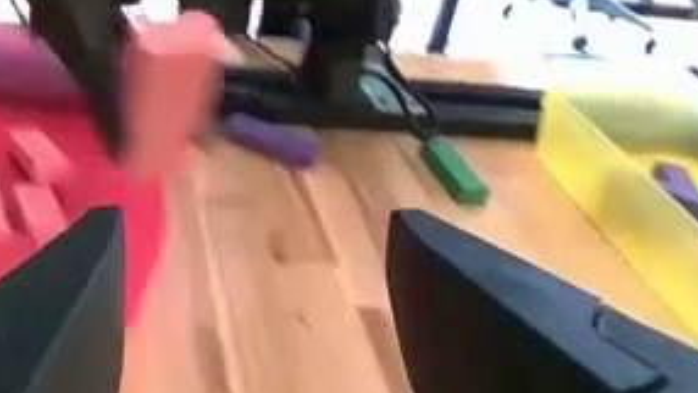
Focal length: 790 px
I need the actual distance from the table at (296, 323) to the spot at (533, 20), not the on-screen one.
Answer:
Roughly 3398 millimetres
The spot at (203, 347) and the spot at (665, 25): which of them is farther from the lens?
Answer:
The spot at (665, 25)
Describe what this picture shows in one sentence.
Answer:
A gripper's dark jaws frame a wooden surface with a green block and a purple block on it, a red area holding pinkish blocks on the left, a yellow container on the right, and a blurry pink block held up by something dark.
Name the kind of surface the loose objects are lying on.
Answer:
They are lying on a light wooden surface made of joined strips.
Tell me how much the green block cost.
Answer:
The photo can't tell me what the green block cost.
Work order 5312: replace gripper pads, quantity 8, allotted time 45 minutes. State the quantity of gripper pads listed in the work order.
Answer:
The work order lists 8 gripper pads.
Tell me how far into the scene the table at (296, 323) sits, measured from the camera.
Answer:
Roughly 480 millimetres
The spot at (533, 20) or the spot at (494, 325), farther from camera?
Answer:
The spot at (533, 20)
